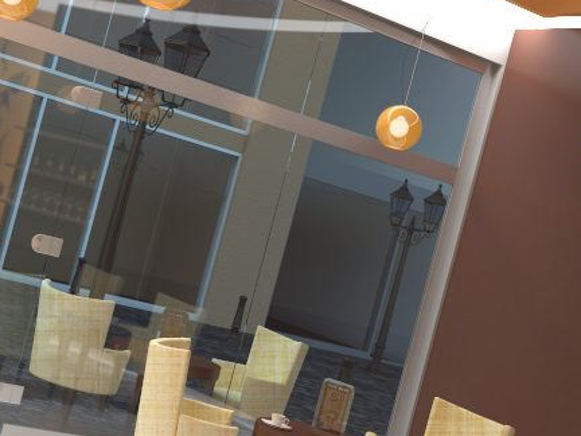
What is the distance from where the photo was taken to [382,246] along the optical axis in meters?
9.21

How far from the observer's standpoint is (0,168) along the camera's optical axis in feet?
24.4

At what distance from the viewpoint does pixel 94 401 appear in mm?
8007

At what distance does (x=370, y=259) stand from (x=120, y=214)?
2152 millimetres

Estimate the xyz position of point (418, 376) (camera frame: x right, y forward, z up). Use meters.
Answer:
(0.99, 9.49, -1.23)

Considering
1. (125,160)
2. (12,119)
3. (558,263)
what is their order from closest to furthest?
(12,119)
(125,160)
(558,263)

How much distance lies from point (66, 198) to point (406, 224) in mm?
2847

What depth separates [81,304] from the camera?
25.8 feet

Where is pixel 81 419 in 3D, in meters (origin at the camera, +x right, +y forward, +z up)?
(-1.41, 7.97, -1.36)

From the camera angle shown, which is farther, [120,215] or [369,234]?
[369,234]

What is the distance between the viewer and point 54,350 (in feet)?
25.6

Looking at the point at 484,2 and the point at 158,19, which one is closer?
the point at 158,19

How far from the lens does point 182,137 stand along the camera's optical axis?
8.14 meters

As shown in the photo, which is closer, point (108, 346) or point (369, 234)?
point (108, 346)

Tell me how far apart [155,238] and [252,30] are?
1.61 m

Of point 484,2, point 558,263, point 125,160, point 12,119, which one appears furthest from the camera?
point 484,2

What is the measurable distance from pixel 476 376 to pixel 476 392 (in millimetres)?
120

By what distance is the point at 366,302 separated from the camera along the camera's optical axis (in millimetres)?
9187

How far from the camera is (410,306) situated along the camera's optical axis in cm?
943

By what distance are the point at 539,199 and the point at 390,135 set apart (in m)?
1.65

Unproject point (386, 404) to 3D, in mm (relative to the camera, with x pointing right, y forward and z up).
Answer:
(737, 9416, -1447)

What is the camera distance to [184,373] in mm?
6328

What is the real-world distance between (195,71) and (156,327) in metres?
1.78
